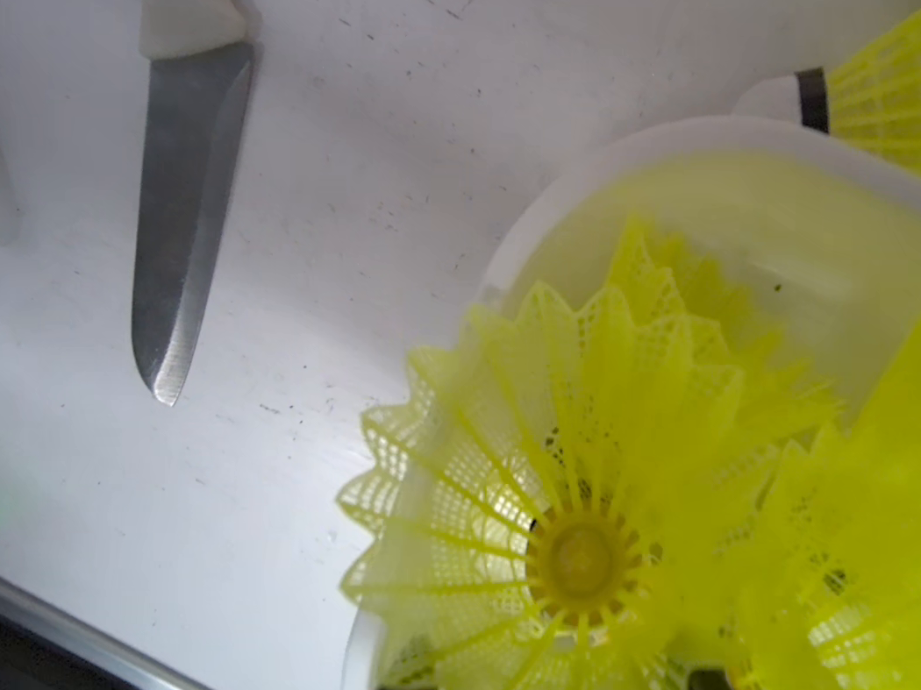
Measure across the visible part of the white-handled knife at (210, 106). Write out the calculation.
Actual size ≈ 2.7 cm
Edges: (148, 105), (245, 108)
Size in the image = √((245 - 148)² + (108 - 105)²) = 97 px
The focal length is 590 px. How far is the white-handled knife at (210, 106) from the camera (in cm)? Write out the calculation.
Distance = focal length × actual size / size in the image = 590 × 2.7 / 97 = 16.4 cm
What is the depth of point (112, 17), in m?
0.165
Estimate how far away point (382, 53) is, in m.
0.164
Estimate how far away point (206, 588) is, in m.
0.188
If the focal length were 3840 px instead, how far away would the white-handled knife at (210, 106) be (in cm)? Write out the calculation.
Distance = focal length × actual size / size in the image = 3840 × 2.7 / 97 = 106.9 cm
